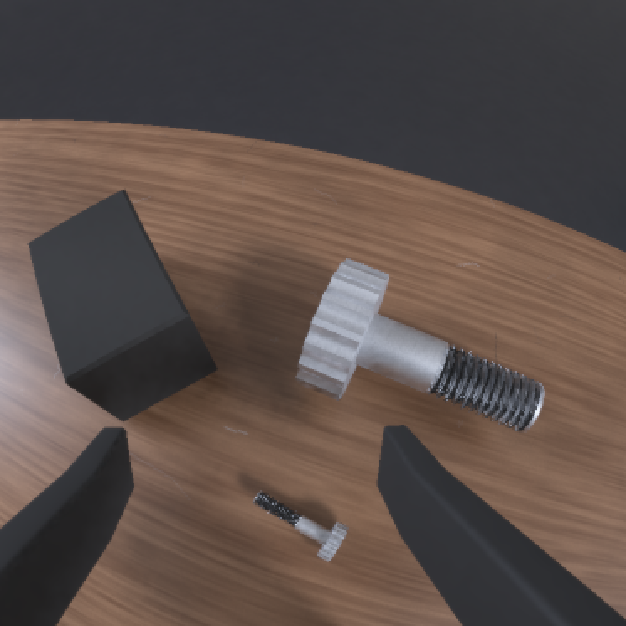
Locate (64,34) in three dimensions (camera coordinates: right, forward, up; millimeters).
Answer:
(-1270, 1704, 1532)

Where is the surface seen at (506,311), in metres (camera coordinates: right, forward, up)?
(0.089, 0.186, 0.002)

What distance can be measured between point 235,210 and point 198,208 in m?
0.020

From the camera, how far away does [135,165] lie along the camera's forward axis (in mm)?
229

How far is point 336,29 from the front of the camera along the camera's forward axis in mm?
1538

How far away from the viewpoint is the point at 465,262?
7.78 inches

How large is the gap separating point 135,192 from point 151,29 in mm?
1975

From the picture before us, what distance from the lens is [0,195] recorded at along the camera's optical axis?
0.735 feet

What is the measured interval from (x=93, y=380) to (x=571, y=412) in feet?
0.622

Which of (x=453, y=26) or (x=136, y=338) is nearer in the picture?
(x=136, y=338)

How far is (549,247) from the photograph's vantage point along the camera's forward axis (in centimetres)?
20.4

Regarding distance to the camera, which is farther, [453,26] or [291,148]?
[453,26]

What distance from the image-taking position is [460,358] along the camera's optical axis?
14.0 centimetres

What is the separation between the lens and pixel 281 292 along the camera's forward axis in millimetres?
188

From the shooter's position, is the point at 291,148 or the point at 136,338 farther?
the point at 291,148

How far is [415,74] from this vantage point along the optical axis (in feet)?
4.482

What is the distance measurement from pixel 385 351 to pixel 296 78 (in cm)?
145.1
